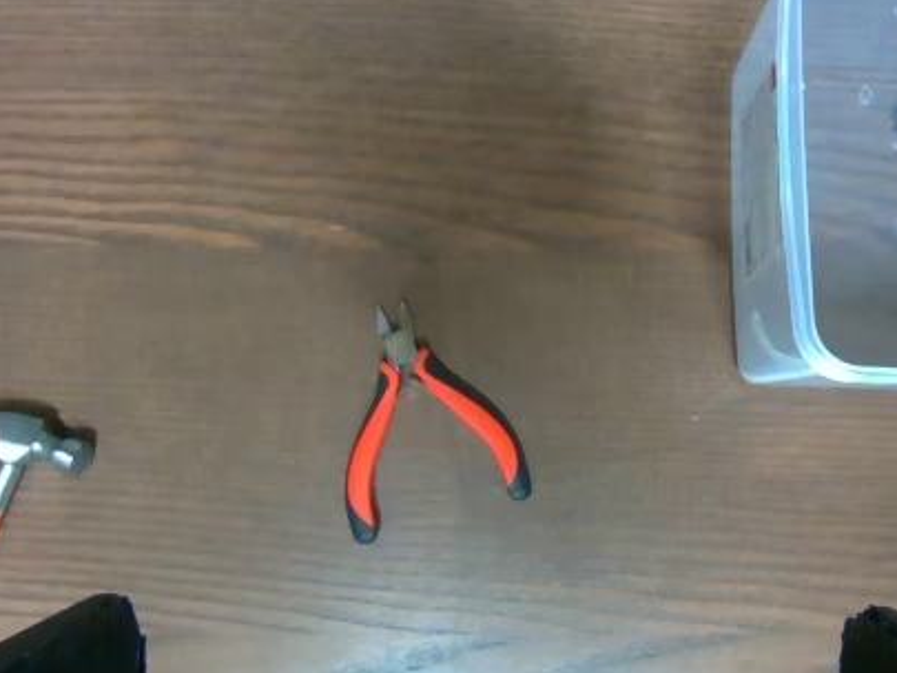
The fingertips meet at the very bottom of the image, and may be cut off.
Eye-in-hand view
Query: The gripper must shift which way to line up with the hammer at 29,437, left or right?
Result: Relative to the end effector, the hammer at 29,437 falls on the left.
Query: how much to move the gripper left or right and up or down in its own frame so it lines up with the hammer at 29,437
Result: Aligning the claw with the hammer at 29,437 in the end effector's frame takes 8.2 in to the left and 3.5 in down.
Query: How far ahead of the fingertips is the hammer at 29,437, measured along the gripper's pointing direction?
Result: The fingertips would come level with the hammer at 29,437 after a forward move of 8.1 in.
